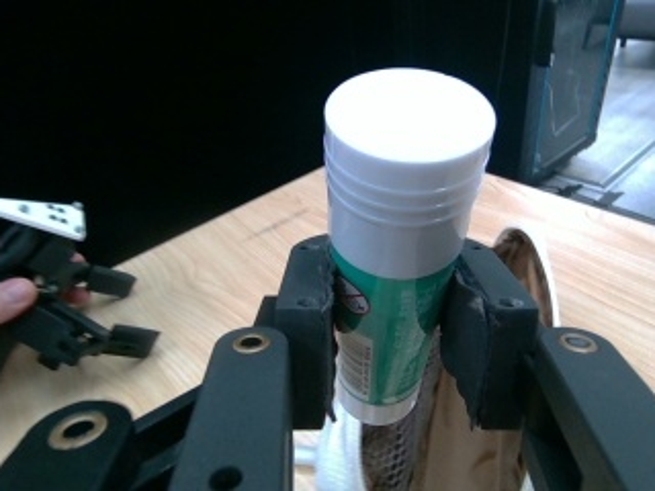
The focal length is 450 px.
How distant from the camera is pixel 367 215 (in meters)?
0.073

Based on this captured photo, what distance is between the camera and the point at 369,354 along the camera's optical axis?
0.096 m

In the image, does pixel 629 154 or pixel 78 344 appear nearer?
pixel 78 344

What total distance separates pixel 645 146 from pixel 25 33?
7.010 feet

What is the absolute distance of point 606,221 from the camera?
43.1 cm

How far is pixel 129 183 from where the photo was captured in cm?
83.4

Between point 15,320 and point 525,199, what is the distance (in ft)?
1.576

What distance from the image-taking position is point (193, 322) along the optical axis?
0.405m

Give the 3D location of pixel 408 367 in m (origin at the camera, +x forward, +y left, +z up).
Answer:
(0.101, -0.019, -0.028)

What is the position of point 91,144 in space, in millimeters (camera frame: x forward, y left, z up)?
(770, 398, 171)

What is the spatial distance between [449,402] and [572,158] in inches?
73.14

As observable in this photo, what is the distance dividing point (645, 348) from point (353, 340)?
12.28 inches

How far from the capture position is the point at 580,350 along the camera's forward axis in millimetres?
66

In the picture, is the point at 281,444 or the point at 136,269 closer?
the point at 281,444

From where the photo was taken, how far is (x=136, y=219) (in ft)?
2.822

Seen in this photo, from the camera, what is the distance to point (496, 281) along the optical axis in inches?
3.20

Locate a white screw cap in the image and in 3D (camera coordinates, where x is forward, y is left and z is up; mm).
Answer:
[406, 172], at (65, -12, 11)

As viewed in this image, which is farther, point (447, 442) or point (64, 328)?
point (64, 328)
